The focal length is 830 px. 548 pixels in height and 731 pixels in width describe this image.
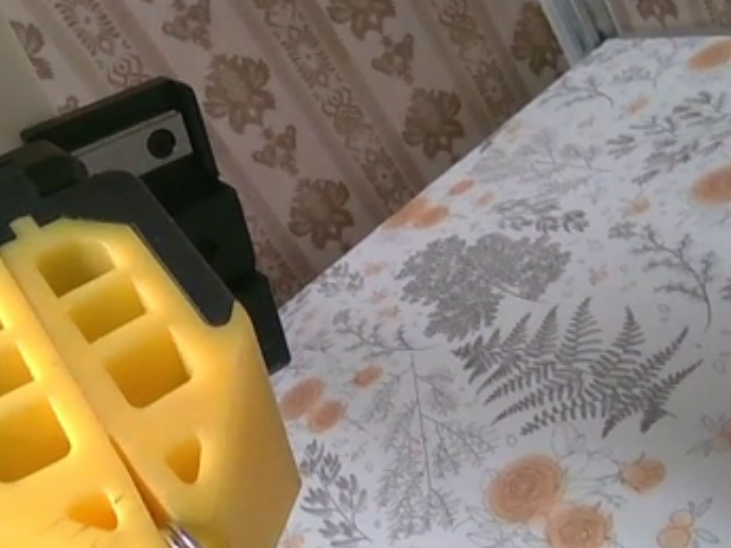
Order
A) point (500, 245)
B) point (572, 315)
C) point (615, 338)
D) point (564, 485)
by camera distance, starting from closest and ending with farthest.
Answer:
point (564, 485), point (615, 338), point (572, 315), point (500, 245)

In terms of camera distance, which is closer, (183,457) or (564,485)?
(183,457)

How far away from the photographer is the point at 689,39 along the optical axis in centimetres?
70.4

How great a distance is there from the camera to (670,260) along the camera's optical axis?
1.617 feet

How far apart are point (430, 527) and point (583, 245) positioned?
223 millimetres

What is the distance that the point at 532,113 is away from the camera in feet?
2.49

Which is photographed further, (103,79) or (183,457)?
(103,79)

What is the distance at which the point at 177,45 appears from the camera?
0.71 m

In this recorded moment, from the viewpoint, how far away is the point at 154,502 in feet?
0.33

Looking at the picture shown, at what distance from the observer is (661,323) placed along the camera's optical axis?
17.90 inches

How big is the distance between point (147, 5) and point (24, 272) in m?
0.63

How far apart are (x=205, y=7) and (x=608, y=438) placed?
1.652 ft

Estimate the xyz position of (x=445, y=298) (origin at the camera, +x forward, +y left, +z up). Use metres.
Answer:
(0.590, -0.055, -0.018)

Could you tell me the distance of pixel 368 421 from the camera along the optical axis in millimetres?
521

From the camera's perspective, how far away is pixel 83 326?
0.385 ft

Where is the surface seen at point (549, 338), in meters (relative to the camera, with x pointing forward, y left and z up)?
(0.494, -0.106, -0.038)

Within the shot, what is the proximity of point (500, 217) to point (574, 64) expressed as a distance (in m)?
0.30

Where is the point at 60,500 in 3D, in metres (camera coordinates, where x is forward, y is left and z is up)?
(0.097, 0.037, -0.028)

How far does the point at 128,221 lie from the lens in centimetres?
13.0

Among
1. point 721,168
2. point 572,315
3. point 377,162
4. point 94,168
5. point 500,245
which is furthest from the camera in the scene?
point 377,162

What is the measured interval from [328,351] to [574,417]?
23.1 cm

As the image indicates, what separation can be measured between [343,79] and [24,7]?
28.4cm

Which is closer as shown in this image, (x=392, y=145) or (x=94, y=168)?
(x=94, y=168)
